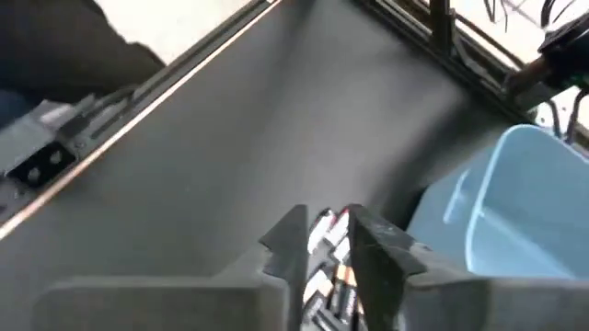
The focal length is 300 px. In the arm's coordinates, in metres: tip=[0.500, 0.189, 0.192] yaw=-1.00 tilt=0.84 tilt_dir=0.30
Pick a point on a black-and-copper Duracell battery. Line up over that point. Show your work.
Black-and-copper Duracell battery: at (351, 279)
Spot straight below the gripper: (252, 270)
Error right in the picture ≈ -0.004 m
Error up in the picture ≈ -0.023 m
Picture right, in the arm's axes = (cos(yaw), sin(yaw)) = (cos(-1.00), sin(-1.00)) = (0.540, -0.841)
Picture up, in the arm's axes = (-sin(yaw), cos(yaw)) = (0.841, 0.540)
Move = error right × picture right + error up × picture up = -0.004 × (0.540, -0.841) + (-0.023) × (0.841, 0.540) = (-0.022, -0.009) m
Goal = tip + move = (0.500, 0.189) + (-0.022, -0.009) = (0.478, 0.180) m
Length of the move = √((-0.022)² + (-0.009)²) = 0.024 m
Lined up before moving (within 0.02 m)? 0.024 ≥ 0.02, so no
